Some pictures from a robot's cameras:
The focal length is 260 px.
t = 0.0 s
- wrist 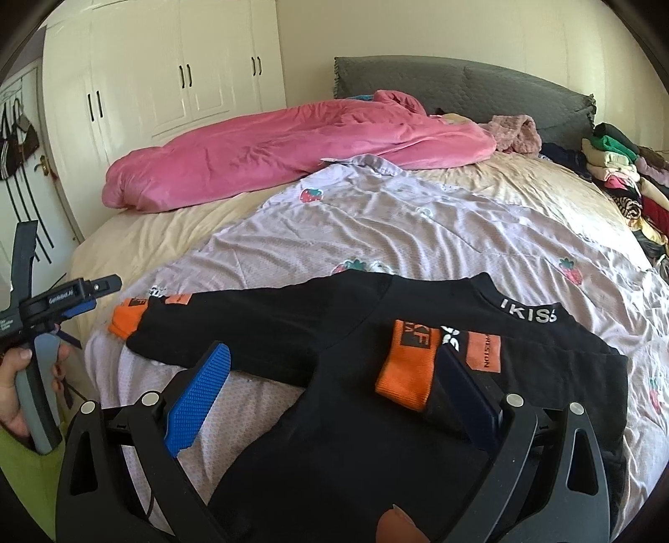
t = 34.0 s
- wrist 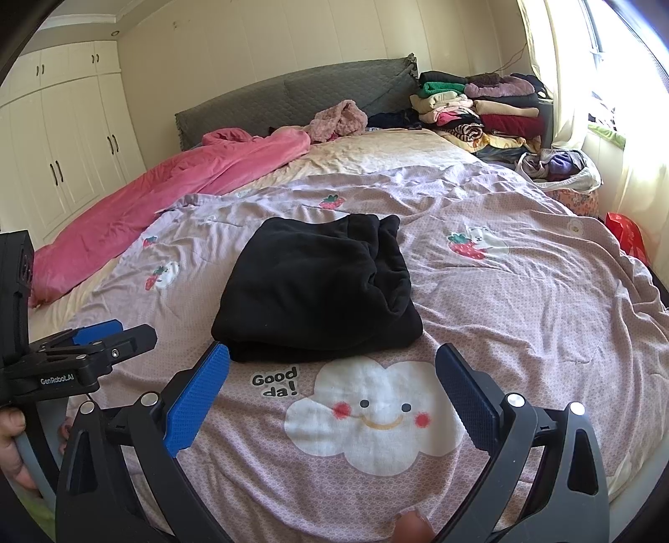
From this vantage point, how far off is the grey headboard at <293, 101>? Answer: 171 cm
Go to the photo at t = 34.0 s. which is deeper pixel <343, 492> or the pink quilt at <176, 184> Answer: the pink quilt at <176, 184>
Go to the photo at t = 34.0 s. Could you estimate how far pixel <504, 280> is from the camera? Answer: 25 cm
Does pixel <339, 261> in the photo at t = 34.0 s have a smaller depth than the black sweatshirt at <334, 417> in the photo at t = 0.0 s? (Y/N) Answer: N
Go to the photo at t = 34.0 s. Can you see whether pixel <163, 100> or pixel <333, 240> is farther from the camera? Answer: pixel <163, 100>
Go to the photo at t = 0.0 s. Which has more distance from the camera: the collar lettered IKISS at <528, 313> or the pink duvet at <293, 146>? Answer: the pink duvet
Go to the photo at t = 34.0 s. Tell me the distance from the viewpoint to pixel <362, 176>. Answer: 61 cm
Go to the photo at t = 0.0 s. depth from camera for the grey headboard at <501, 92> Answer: 117 cm
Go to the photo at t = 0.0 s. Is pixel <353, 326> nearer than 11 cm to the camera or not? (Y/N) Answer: N
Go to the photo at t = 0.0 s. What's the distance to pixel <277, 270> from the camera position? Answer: 37 cm
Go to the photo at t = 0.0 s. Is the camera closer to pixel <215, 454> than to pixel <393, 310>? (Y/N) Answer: Y
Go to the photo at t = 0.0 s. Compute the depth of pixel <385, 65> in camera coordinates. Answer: 151 cm
